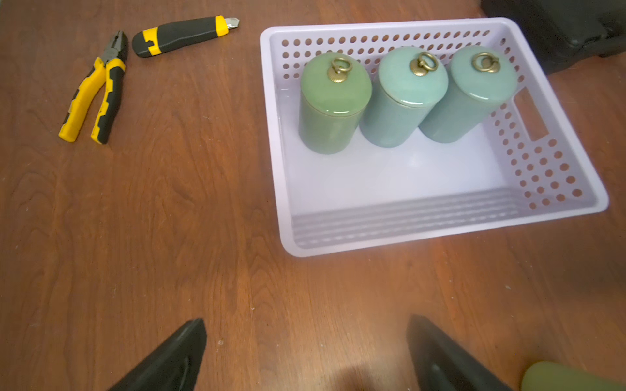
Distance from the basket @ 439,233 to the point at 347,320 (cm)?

13.7

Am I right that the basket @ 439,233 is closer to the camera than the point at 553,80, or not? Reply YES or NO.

YES.

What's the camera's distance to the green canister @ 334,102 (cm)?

23.2

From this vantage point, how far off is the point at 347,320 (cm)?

25.4

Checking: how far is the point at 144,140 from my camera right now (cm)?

30.0

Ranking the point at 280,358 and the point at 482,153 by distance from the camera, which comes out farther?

point at 482,153

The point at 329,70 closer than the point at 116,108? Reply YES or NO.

YES.

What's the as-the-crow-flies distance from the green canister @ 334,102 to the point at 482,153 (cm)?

25.1

